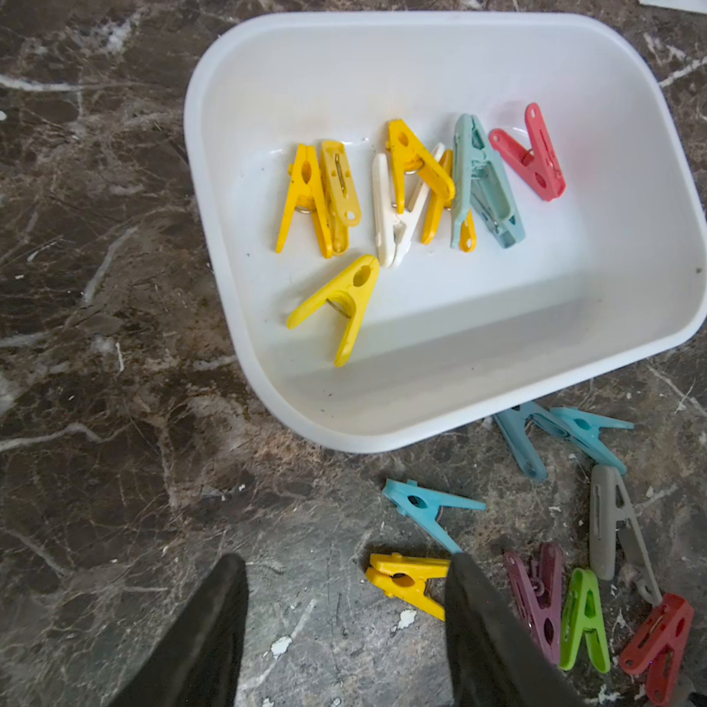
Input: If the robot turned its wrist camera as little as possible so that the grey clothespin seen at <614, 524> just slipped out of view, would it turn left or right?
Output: left
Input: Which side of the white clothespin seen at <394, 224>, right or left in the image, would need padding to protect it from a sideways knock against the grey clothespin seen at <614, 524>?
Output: right
